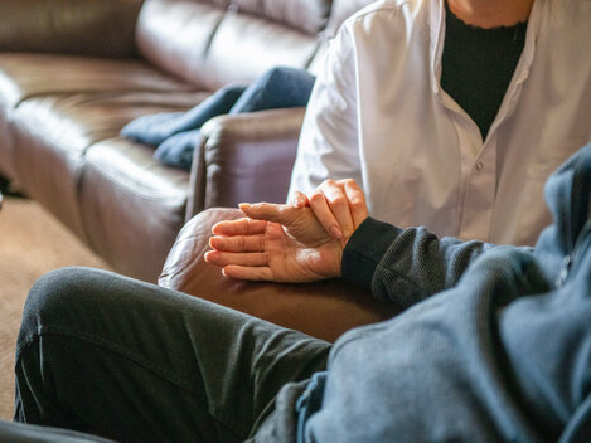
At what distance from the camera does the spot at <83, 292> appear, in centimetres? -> Around 145.3 centimetres.
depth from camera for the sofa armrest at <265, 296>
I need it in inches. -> Around 61.9 inches.
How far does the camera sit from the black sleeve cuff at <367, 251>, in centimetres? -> Around 152.9 centimetres.
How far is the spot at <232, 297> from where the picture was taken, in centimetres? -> Around 157.9 centimetres.
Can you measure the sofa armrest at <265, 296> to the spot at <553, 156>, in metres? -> Around 0.514 metres.
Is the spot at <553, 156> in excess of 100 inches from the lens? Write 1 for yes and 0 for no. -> 0
